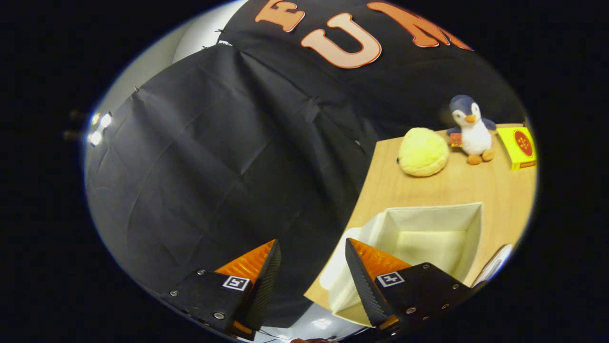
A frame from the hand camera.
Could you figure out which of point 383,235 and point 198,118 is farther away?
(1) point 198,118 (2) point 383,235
1
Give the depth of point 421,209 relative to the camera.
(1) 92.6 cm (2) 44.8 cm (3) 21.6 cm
3
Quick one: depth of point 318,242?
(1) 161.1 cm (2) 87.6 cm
2
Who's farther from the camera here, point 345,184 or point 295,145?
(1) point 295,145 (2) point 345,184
2
